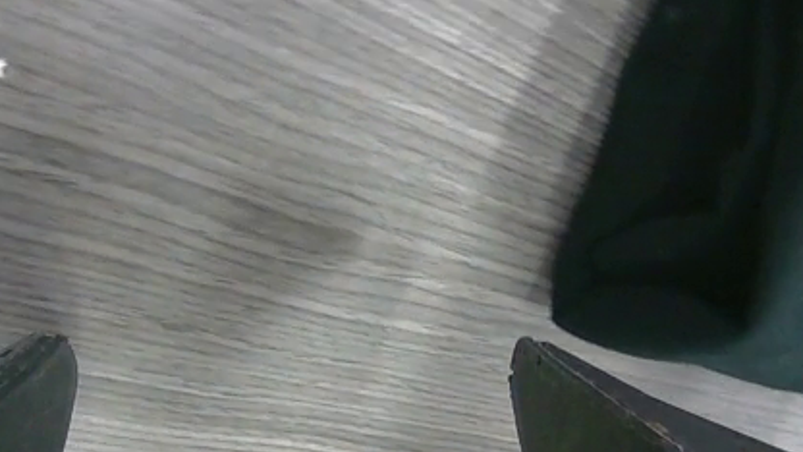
Does the TCP fall short of the black cloth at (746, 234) after 4 cm along its heading? True or false?
=> false
Check: the black cloth lies to the left of the end effector? True or false?
=> false
